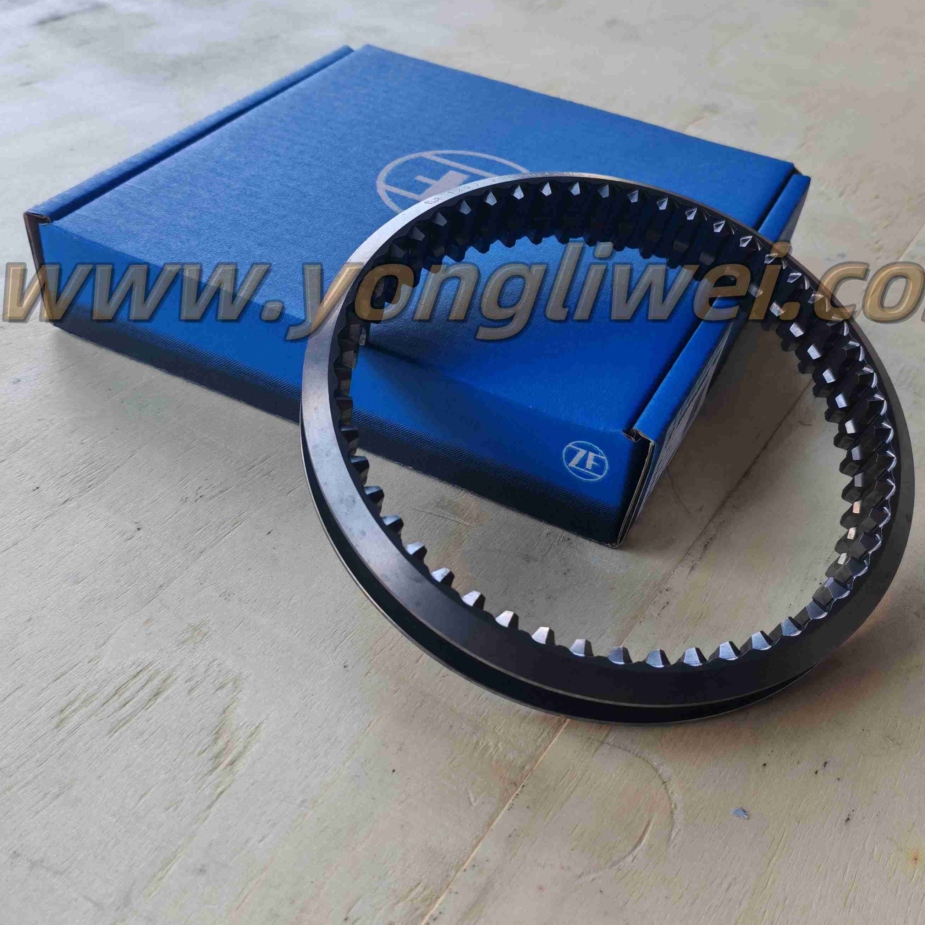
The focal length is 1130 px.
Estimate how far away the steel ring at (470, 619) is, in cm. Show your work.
Edge pixels: (303, 454), (913, 454)
Real size ≈ 16.7 cm
Apparent size = 913 − 303 = 610 px
Depth = focal length × real size ÷ apparent size = 1130 × 16.7 ÷ 610 = 30.9 cm
